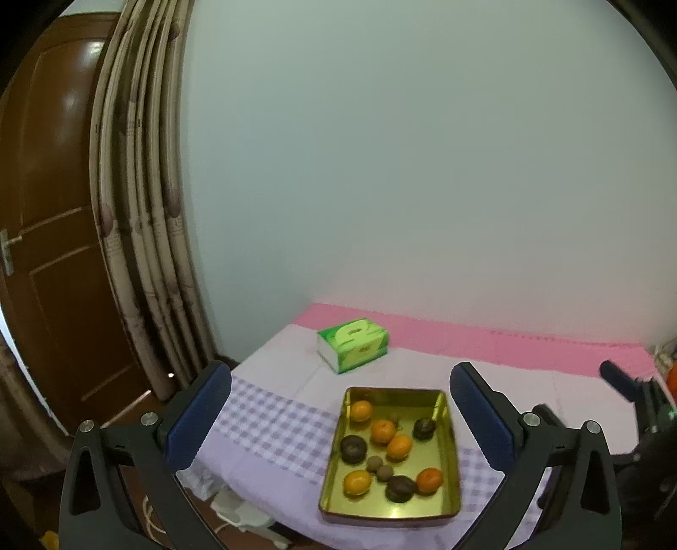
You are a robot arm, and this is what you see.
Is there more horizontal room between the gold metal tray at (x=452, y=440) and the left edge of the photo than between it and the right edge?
yes
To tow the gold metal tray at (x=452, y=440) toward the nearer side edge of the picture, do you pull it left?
no
